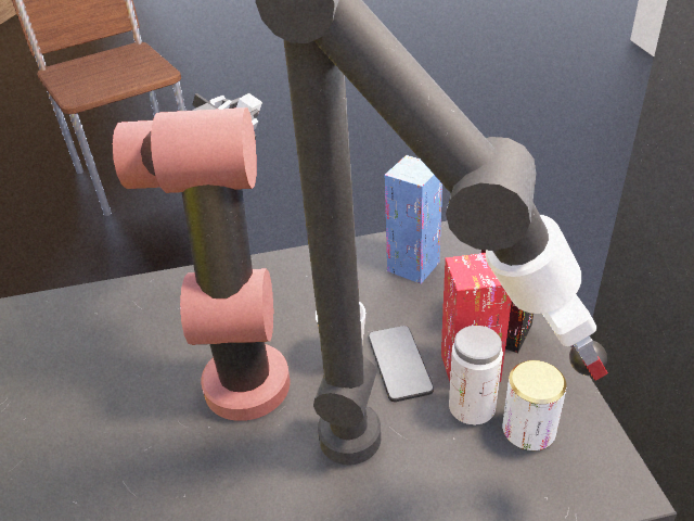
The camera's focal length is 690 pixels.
The phone at pixel <400, 364> is at a depth of 42.4 in.
The z-distance from the camera to the box at pixel <412, 219> is 45.3 in.
The range from the camera to the point at <320, 176> is 26.4 in.
In camera coordinates, the can at pixel <534, 405> has a depth of 34.9 in.
